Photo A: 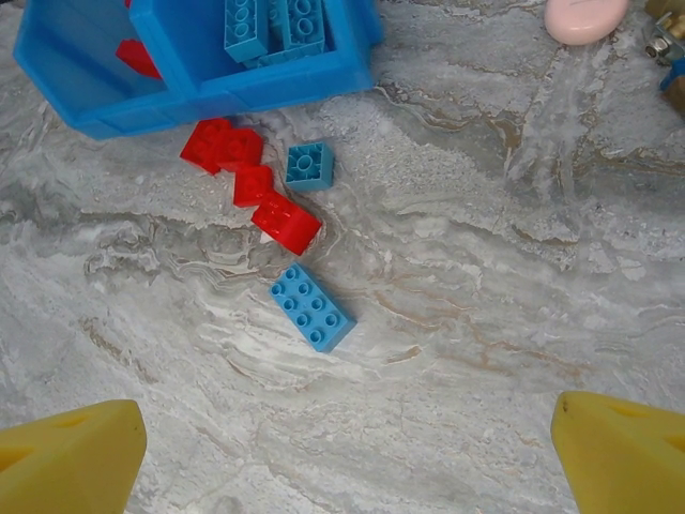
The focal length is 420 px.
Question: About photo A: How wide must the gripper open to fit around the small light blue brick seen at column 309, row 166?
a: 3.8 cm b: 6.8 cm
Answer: a: 3.8 cm

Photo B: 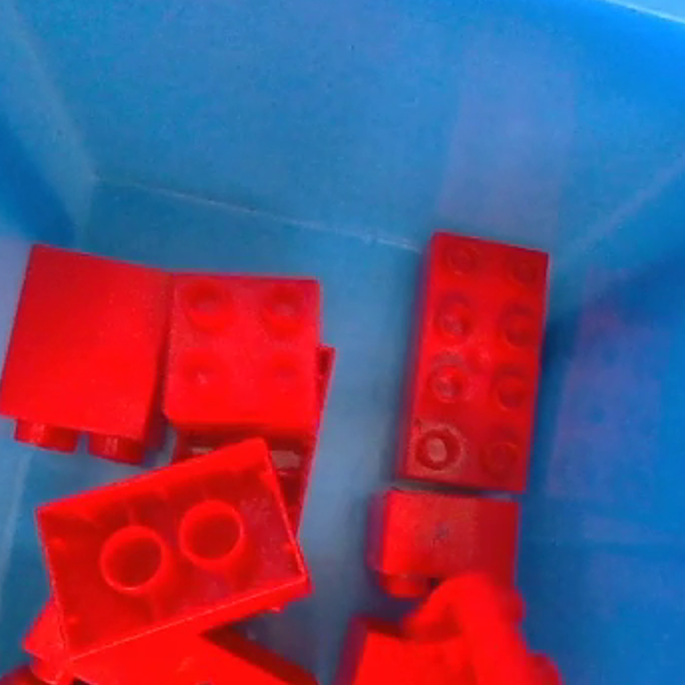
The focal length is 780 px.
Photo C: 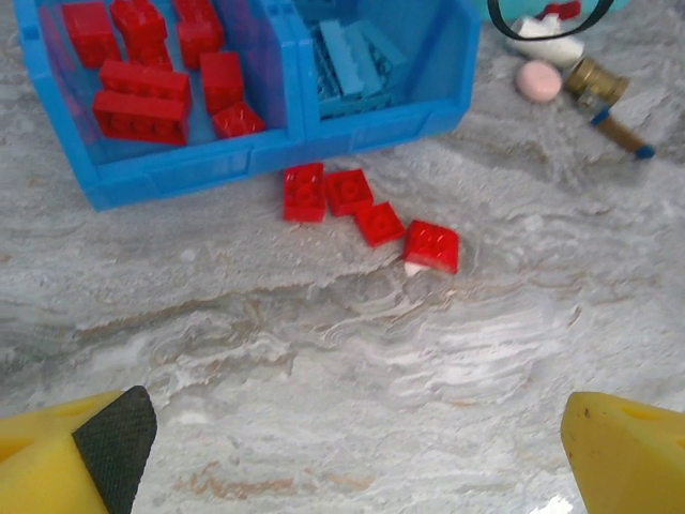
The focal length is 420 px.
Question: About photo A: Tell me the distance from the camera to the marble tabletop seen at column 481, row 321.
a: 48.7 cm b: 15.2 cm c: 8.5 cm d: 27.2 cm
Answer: d: 27.2 cm

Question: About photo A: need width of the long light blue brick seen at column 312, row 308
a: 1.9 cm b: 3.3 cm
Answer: b: 3.3 cm

